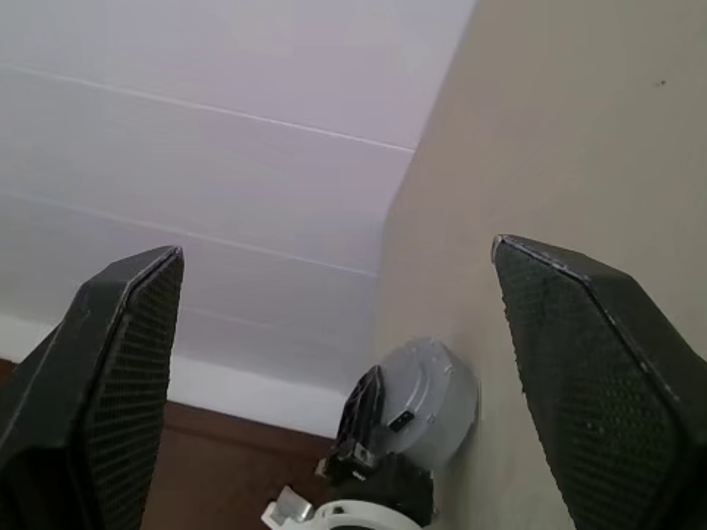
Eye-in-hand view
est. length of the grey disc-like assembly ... 79 mm
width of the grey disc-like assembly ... 54 mm
